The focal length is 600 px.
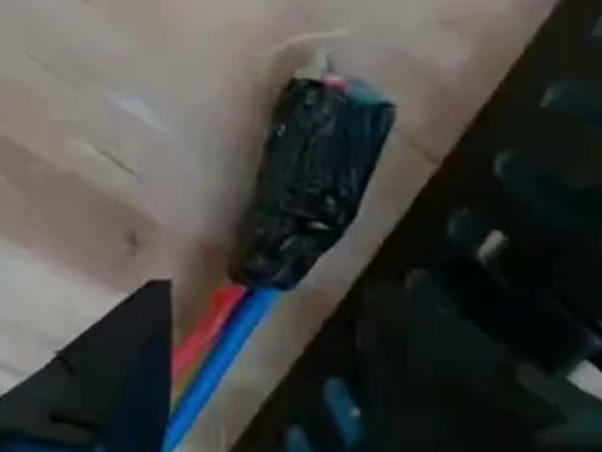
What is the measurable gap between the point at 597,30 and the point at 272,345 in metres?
0.086

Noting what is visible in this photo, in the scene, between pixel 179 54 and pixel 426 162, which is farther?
pixel 426 162

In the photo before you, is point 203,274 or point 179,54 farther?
point 203,274

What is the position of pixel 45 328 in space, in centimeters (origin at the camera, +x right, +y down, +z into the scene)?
(-5.0, 2.0, 11.3)

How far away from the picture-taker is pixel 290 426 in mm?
129

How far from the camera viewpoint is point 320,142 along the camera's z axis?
0.105m

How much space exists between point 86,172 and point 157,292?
0.027m

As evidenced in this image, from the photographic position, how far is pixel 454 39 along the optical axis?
0.372ft

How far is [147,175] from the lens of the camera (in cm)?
10.6

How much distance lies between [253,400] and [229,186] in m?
0.053

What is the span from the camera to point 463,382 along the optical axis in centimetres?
7.5

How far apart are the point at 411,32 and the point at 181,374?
0.081 meters

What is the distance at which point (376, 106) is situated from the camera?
4.18 inches

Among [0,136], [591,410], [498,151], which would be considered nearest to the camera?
[591,410]

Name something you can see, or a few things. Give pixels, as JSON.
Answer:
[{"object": "black slotted bar", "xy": [599, 190]}]

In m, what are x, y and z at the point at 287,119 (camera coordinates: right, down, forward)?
(-0.003, -0.019, 0.106)

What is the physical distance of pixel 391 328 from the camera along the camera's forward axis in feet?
0.315

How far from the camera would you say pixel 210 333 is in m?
0.122
